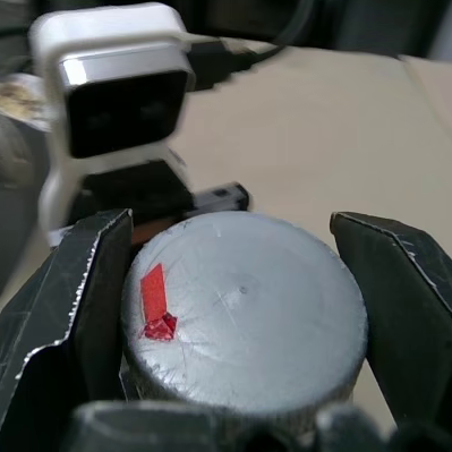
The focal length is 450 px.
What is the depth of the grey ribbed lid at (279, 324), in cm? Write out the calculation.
Actual span ~ 4.3 cm
Edges: (125, 289), (366, 345)
Apparent span = sqrt((366 - 125)**2 + (345 - 289)**2) = 247 px
Depth = focal length * actual span / apparent span = 450 * 4.3 / 247 = 7.8 cm
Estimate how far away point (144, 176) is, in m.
0.176
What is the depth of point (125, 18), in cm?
13.1
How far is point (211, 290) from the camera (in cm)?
8.0
